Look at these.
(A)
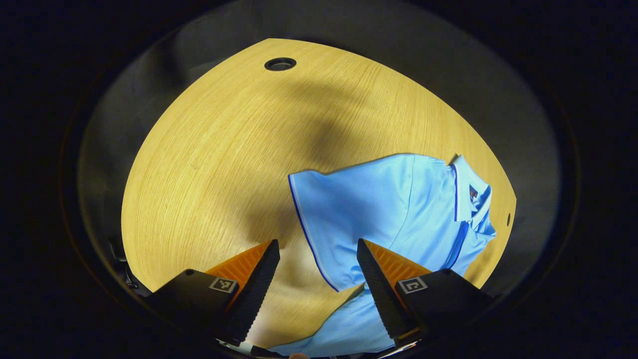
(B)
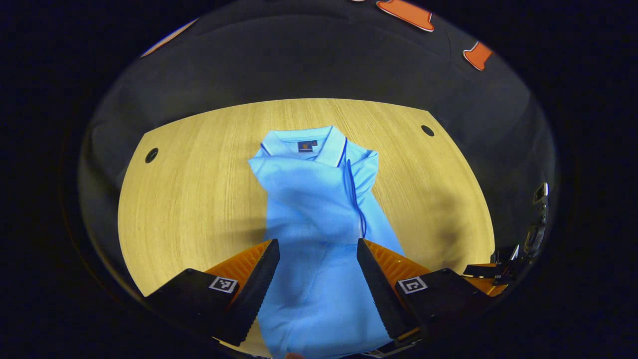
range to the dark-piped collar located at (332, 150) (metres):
0.31
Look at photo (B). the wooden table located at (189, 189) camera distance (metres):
0.25
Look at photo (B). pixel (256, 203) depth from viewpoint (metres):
0.26
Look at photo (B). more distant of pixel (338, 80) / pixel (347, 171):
pixel (338, 80)
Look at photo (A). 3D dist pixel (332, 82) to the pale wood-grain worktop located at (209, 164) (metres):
0.25
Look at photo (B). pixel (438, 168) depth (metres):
0.34
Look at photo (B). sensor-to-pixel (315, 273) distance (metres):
0.20
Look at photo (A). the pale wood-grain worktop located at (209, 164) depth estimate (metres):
0.18
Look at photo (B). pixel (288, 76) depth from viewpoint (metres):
0.33
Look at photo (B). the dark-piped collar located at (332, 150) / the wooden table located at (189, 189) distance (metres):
0.31
